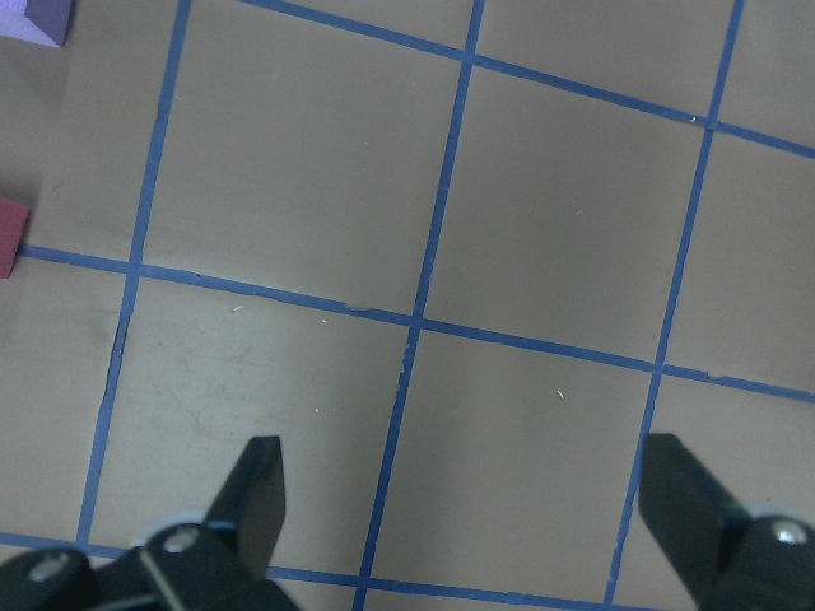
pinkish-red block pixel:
(x=10, y=234)
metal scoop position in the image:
metal scoop not found
